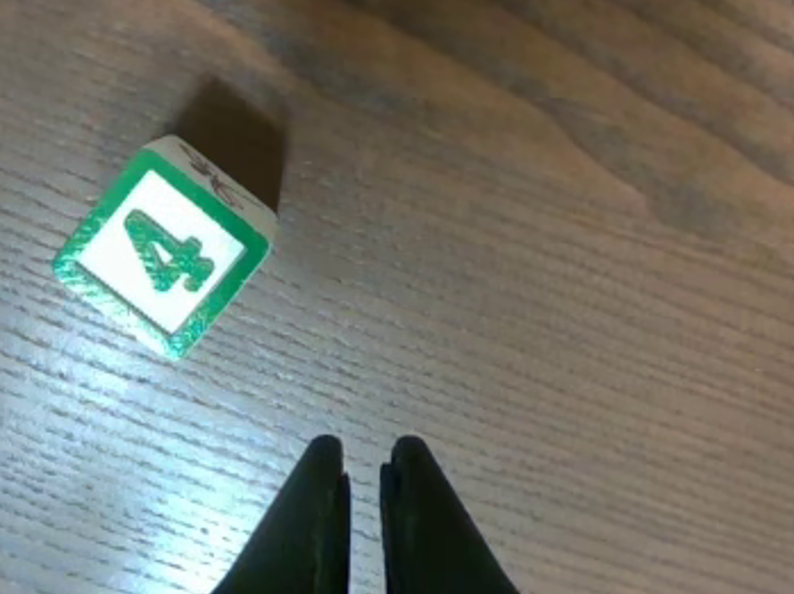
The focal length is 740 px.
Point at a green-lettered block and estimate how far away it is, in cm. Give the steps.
Pixel: (164, 251)
Endpoints: (105, 197), (234, 299)
Size in the image = sqrt((234 - 105)^2 + (299 - 197)^2) = 164 px
Physical size ≈ 2.9 cm
Depth = focal length * physical size / size in the image = 740 * 2.9 / 164 = 13.1 cm
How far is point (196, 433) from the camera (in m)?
0.172
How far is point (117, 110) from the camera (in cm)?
15.8
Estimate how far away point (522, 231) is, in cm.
17.1
